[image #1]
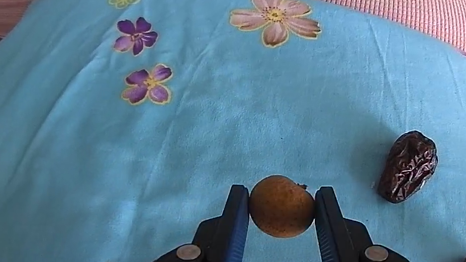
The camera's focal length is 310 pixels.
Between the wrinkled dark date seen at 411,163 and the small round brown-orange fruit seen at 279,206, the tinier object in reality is the small round brown-orange fruit.
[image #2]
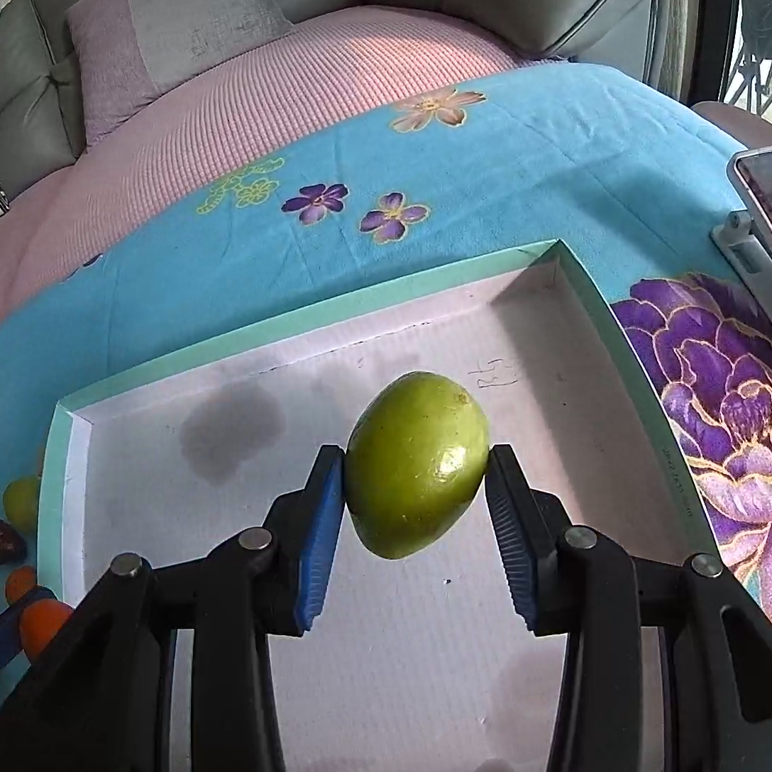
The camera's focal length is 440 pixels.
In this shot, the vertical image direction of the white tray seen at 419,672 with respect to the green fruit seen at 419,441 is down.
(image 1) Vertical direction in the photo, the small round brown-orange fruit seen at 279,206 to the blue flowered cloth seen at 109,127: up.
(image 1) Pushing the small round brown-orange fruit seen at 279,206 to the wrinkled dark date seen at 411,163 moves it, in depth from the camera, farther
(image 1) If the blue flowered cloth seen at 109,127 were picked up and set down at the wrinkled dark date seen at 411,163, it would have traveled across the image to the right.
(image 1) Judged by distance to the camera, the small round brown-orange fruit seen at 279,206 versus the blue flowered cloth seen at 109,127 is closer.
